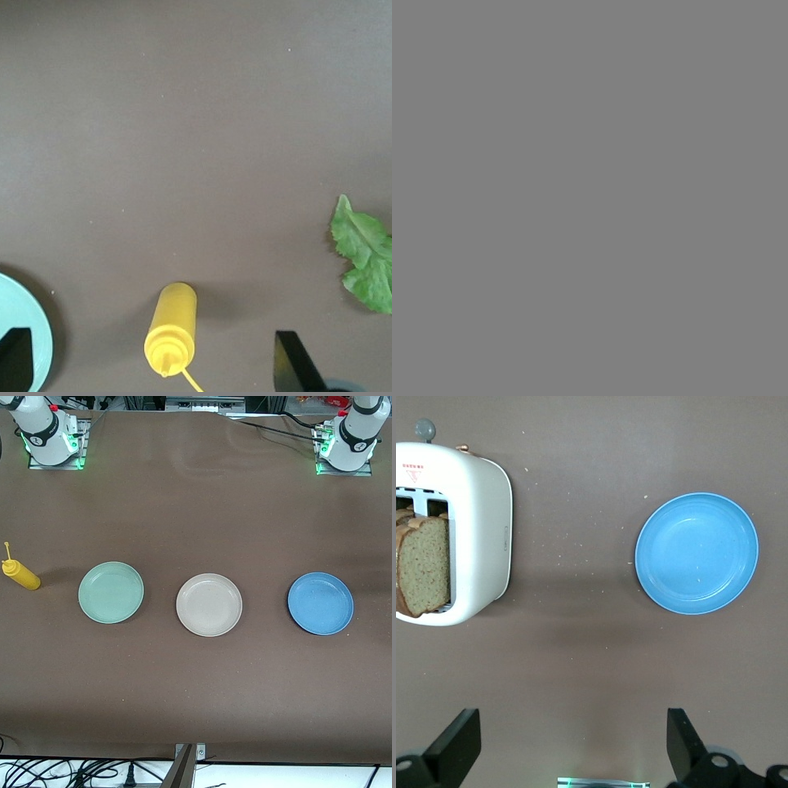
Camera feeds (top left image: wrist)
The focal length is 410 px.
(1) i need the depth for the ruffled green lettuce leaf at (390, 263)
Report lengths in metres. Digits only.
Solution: 0.504
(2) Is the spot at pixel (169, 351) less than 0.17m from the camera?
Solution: No.
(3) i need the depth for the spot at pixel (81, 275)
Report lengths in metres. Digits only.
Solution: 0.524
